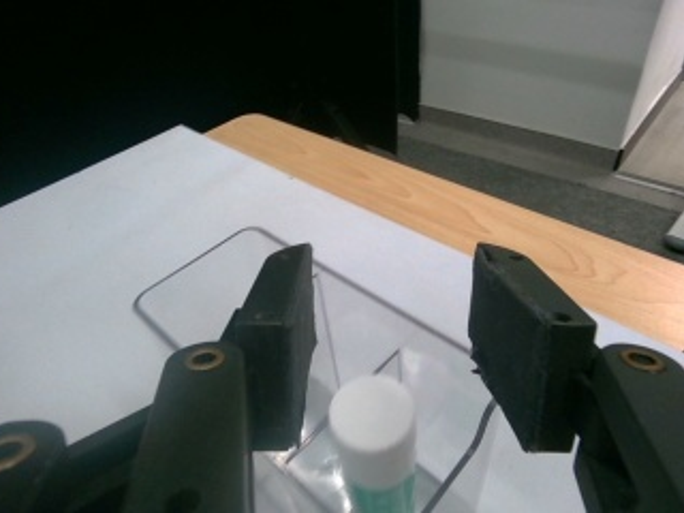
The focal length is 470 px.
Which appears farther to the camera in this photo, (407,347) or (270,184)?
(270,184)

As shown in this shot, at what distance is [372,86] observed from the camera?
117.7 centimetres

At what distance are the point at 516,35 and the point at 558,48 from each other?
157 mm

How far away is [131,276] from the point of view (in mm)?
352

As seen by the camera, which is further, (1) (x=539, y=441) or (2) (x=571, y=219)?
(2) (x=571, y=219)

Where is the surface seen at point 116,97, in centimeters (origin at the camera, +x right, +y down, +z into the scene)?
(-41.2, -29.1, 85.4)

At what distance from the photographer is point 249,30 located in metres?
1.06

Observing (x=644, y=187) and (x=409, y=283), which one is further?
(x=644, y=187)

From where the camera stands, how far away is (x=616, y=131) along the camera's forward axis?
5.081 ft

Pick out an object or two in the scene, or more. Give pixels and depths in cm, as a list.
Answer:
- bottle (375, 443): 13.4 cm

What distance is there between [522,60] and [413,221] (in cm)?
151.4

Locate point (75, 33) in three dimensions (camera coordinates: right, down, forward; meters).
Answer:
(-0.438, -0.369, 0.770)

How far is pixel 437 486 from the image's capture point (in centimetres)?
21.2

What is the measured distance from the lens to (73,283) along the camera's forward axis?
1.157ft

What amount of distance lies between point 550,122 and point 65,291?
1.74 meters

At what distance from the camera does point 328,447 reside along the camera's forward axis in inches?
9.13

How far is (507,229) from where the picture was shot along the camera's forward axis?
14.89 inches

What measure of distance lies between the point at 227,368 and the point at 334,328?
230 millimetres
